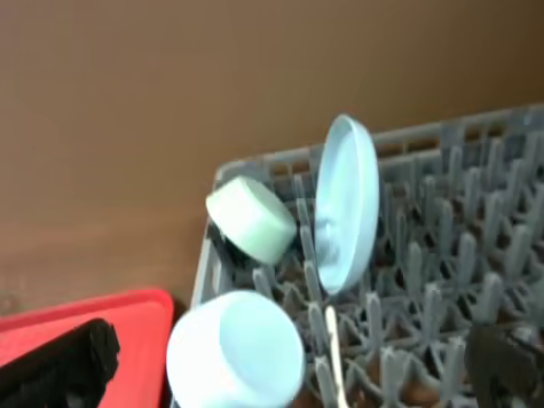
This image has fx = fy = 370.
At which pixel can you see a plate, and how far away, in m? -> (345, 203), 0.43 metres
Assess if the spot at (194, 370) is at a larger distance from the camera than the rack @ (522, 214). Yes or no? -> no
